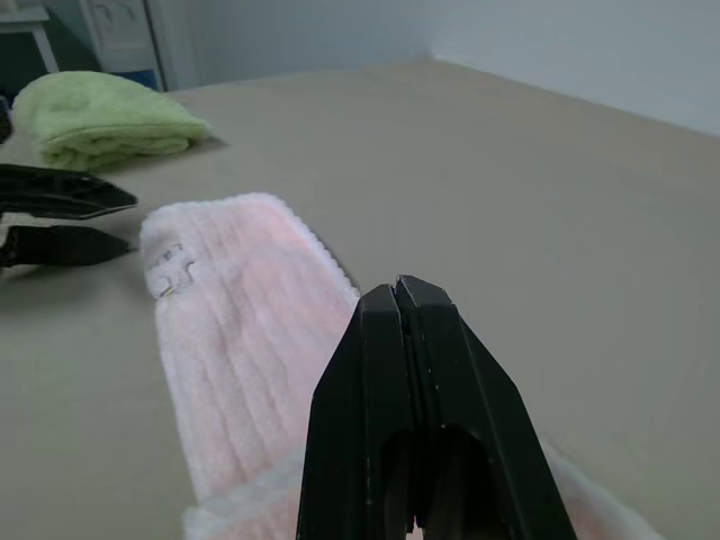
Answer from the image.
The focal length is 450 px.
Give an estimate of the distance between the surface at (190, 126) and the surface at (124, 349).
About 11.9 in, straight-line.

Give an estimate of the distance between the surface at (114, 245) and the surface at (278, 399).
About 7.1 in, straight-line.

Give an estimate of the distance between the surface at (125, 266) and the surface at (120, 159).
About 8.1 in, straight-line.

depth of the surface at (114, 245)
The depth is 12.0 in.

